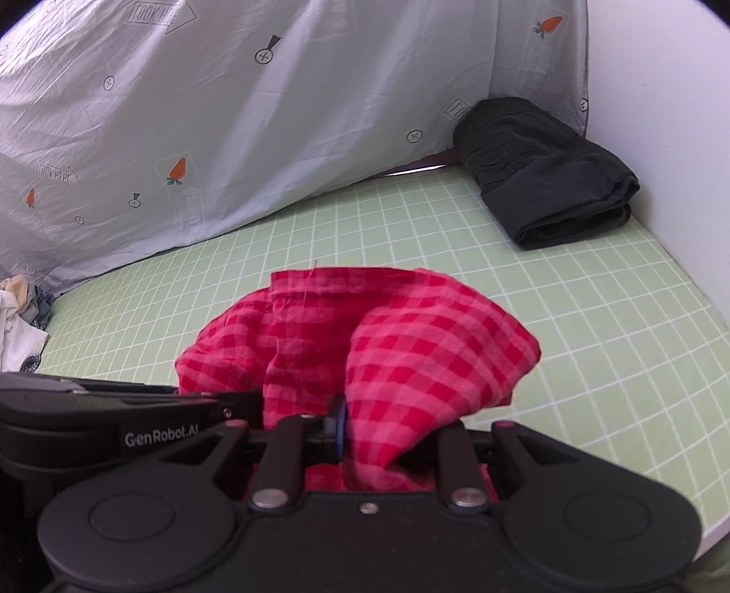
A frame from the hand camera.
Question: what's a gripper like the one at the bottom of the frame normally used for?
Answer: It's used for grasping and holding objects so they can be moved.

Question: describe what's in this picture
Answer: A black gripper holds a red checked cloth over a pale green gridded surface, with a folded dark garment near a white wall and a printed light-coloured sheet hanging behind.

Question: How far from the camera would you say the surface at (449,215) is? Report lengths in centimetres. No need to be exact.
Answer: It's roughly 48 centimeters from the lens.

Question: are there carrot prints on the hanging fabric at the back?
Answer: Yes, there are orange carrot prints on it.

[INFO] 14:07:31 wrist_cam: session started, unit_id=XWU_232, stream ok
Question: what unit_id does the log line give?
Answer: XWU_232

